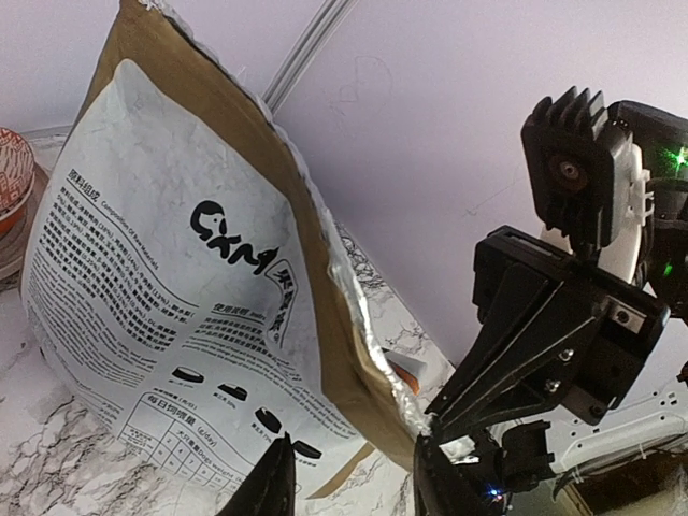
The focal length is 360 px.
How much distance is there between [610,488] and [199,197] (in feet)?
2.999

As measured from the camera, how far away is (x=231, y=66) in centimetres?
56.3

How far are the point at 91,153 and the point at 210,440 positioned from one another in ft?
0.550

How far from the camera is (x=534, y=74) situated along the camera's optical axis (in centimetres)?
45.8

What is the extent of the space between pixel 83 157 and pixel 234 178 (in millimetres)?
76

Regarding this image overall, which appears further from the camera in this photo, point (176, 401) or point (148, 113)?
point (176, 401)

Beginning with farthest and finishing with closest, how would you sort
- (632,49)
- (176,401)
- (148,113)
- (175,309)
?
(632,49) → (176,401) → (175,309) → (148,113)

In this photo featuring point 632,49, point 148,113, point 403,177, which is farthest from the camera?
point 403,177

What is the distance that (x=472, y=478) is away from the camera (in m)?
0.442

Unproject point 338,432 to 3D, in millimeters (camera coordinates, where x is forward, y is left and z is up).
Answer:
(179, 7, -89)

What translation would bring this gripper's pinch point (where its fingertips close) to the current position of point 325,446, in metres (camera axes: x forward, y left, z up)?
(0.088, 0.015, -0.046)

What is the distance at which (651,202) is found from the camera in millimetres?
147

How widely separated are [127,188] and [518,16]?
591 mm

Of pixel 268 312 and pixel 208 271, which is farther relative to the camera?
pixel 268 312

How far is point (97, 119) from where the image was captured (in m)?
0.121

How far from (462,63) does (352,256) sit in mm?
375

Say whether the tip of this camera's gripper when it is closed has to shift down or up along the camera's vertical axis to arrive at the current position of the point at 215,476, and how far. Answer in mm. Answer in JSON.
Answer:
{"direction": "down", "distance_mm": 77}

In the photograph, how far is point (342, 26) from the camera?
0.589m

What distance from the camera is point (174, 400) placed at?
182 millimetres

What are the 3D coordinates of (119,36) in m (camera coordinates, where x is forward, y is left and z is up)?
(0.106, 0.094, 0.093)

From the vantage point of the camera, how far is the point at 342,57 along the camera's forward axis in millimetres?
611

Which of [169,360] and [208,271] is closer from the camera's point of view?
[208,271]

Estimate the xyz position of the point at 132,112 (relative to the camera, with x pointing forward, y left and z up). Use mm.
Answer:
(122, 90, 63)

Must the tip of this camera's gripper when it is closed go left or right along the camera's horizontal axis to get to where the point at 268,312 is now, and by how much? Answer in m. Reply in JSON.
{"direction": "left", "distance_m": 0.039}

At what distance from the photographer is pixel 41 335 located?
166mm

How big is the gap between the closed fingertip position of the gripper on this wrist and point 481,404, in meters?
0.055

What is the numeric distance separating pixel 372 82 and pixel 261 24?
0.225m
